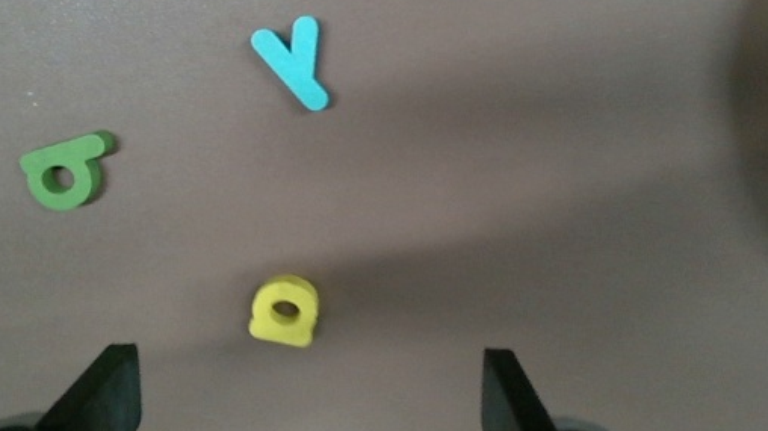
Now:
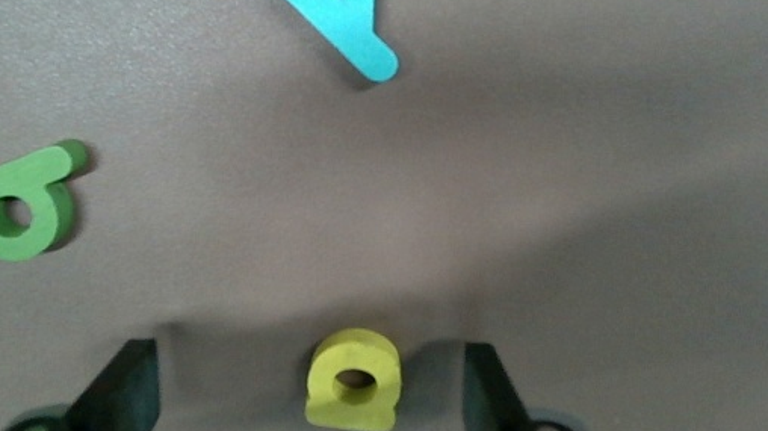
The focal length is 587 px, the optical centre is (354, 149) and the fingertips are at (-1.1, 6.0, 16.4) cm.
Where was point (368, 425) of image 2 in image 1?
[292, 340]
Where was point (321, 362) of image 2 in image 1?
[263, 294]
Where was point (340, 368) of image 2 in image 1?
[276, 300]
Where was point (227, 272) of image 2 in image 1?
[203, 229]
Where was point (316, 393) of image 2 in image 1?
[258, 316]
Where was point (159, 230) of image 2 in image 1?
[159, 197]
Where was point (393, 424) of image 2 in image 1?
[310, 341]
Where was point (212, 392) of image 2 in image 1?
[185, 311]
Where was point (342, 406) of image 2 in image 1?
[275, 325]
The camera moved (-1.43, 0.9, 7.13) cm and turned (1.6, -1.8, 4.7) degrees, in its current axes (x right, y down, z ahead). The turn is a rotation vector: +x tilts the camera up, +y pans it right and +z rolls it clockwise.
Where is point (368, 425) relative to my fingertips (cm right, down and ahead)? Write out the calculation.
In image 1: (292, 340)
Lens distortion: small
With the camera's turn undone = (292, 340) rotated by (-1.6, 1.8, -4.7) degrees = (327, 362)
Parallax in y = 362 - 425 = -63 px
Pixels from centre = 362 - 149 = 213 px
Depth = (focal length * move down - pixels from centre * move ahead) / parallax = (587 * 0.9 - 213 * 7.13) / (-63) = (528.3 - 1518.69) / (-63) = -990.39 / (-63) = 15.7 cm
Right of the camera = (x - centre x) * depth / focal length = (368 - 354) * 15.7 / 587 = 0.4 cm
Down from the camera = (y - centre y) * depth / focal length = (425 - 149) * 15.7 / 587 = 7.4 cm
From the fingertips = (right, down, depth) - fingertips = (0.4, 7.4, 15.7) - (-1.1, 6.0, 16.4) = (1.5, 1.4, -0.7) cm
Would closing now pinch that exact spot? maybe
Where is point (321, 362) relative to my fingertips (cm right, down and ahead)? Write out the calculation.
In image 1: (263, 294)
Lens distortion: small
With the camera's turn undone = (263, 294) rotated by (-1.6, 1.8, -4.7) degrees = (294, 317)
Parallax in y = 317 - 362 = -45 px
Pixels from centre = 317 - 149 = 168 px
Depth = (focal length * move down - pixels from centre * move ahead) / parallax = (587 * 0.9 - 168 * 7.13) / (-45) = (528.3 - 1197.84) / (-45) = -669.54 / (-45) = 14.9 cm
Right of the camera = (x - centre x) * depth / focal length = (321 - 354) * 14.9 / 587 = -0.8 cm
Down from the camera = (y - centre y) * depth / focal length = (362 - 149) * 14.9 / 587 = 5.4 cm
From the fingertips = (right, down, depth) - fingertips = (-0.8, 5.4, 14.9) - (-1.1, 6.0, 16.4) = (0.3, -0.6, -1.5) cm
Would closing now pinch that exact spot? yes
